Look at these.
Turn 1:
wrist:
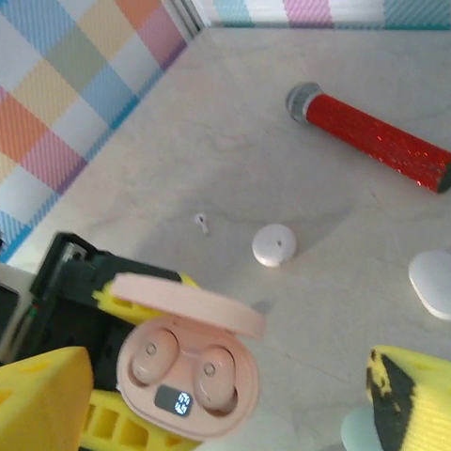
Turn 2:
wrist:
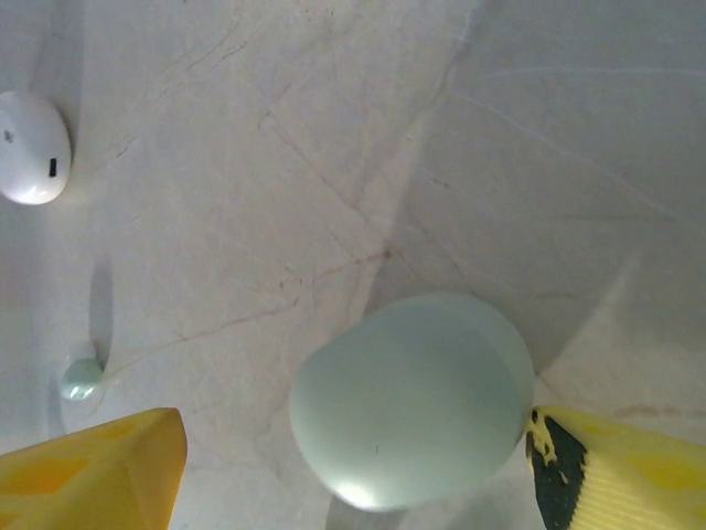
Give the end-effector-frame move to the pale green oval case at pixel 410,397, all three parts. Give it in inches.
0.4 inches to the right, 0.4 inches up and 0.0 inches back in the hand's frame.
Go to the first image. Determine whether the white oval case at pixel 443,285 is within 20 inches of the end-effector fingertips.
yes
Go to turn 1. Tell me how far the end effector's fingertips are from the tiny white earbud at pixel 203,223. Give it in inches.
Close to 15.3 inches.
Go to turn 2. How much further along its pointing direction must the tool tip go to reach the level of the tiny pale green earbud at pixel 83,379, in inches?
Approx. 3.4 inches.
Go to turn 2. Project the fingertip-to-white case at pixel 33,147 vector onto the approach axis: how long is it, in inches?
Around 4.6 inches forward.
